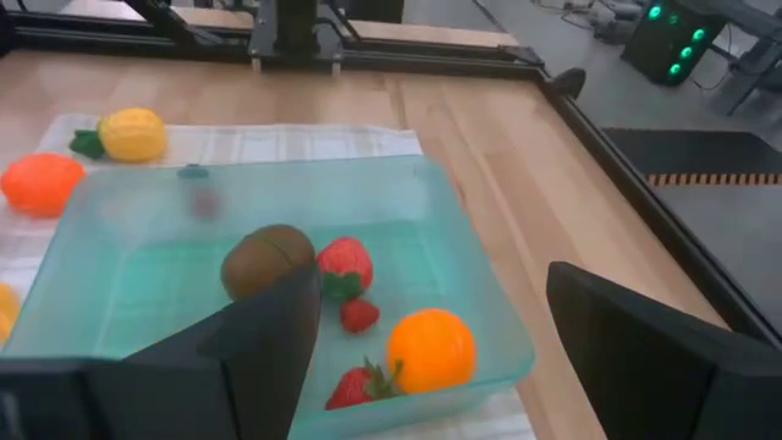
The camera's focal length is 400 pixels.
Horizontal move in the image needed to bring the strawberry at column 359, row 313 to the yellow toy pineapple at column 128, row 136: left.
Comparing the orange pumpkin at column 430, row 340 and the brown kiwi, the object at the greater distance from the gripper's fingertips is the brown kiwi.
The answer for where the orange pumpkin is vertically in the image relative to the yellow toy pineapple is down.
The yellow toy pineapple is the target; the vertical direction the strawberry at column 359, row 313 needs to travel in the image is up.
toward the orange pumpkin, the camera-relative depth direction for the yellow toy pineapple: closer
